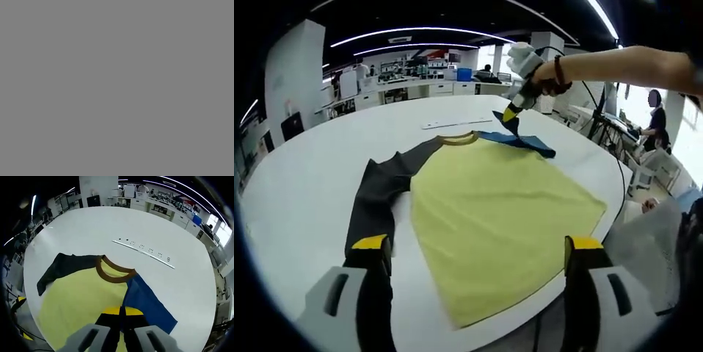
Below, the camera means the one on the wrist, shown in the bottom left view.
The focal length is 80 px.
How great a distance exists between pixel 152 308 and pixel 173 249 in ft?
1.045

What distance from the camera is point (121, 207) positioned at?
64.2 cm

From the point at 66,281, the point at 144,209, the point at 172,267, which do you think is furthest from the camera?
the point at 144,209

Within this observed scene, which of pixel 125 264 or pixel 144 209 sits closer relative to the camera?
pixel 125 264

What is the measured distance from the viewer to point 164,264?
27.2 centimetres

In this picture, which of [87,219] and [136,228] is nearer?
[136,228]

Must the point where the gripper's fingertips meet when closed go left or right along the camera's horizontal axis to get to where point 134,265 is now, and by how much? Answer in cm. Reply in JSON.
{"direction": "right", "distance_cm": 3.4}

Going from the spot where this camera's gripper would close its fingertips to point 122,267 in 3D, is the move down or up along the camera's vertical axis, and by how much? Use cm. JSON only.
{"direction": "up", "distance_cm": 6.6}

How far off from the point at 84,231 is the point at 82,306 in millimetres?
412

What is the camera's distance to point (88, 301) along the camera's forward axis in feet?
0.646

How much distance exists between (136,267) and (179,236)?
45.6cm

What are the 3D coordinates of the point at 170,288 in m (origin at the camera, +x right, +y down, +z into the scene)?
(0.172, 0.061, 0.223)

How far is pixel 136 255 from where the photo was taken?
0.289 m

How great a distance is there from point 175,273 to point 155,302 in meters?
0.155

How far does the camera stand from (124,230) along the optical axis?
379 mm

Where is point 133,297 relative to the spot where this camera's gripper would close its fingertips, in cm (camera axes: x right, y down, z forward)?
(2.3, 1.5, 7.0)

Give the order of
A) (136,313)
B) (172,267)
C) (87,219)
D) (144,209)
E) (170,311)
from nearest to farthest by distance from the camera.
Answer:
1. (136,313)
2. (170,311)
3. (172,267)
4. (87,219)
5. (144,209)

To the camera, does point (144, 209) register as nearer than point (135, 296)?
No

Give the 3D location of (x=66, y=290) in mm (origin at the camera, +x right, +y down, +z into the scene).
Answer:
(-183, 66, 206)

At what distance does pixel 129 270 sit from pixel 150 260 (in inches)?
3.92

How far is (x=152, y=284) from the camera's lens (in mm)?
231

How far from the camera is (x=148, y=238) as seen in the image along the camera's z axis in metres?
0.348

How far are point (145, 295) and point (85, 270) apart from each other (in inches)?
8.25

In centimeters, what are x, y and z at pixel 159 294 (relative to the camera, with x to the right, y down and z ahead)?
(12.0, 7.6, 21.3)

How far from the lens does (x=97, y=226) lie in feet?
1.364

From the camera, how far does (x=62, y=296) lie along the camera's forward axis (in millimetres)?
194

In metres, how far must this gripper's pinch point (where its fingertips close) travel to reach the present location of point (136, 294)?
0.083
